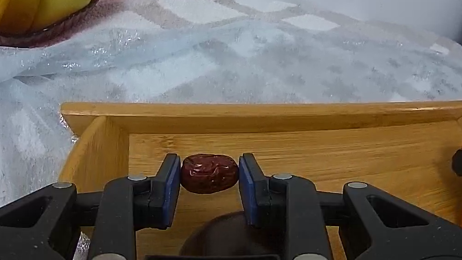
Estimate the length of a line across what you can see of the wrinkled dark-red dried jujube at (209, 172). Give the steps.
Real size ≈ 1.8 cm
Opposite edges: (209, 154), (209, 194)
Size in pixels = 194 - 154 = 40 px
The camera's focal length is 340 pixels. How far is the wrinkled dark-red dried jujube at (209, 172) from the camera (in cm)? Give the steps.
Distance = focal length × real size / size in pixels = 340 × 1.8 / 40 = 15.3 cm
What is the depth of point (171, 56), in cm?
31.4
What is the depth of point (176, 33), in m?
0.34
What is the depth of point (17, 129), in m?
0.21
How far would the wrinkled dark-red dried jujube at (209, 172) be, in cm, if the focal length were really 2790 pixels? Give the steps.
Distance = focal length × real size / size in pixels = 2790 × 1.8 / 40 = 125.5 cm
